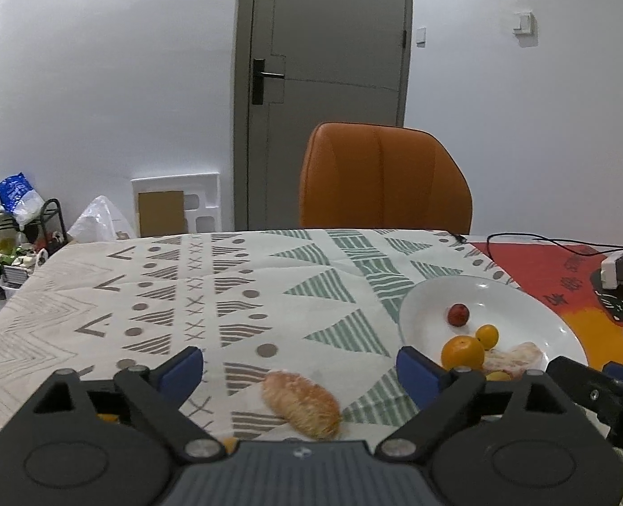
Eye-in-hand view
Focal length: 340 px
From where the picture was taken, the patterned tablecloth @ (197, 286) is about 36.6 centimetres away.
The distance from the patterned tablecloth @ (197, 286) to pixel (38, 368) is 20.3 centimetres.
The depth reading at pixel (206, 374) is 25.1 centimetres.
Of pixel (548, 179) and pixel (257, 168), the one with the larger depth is pixel (257, 168).
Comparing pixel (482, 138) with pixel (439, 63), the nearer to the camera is pixel (482, 138).
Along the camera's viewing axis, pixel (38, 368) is 21.7 centimetres out.
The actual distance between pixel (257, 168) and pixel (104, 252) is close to 128.2 centimetres.
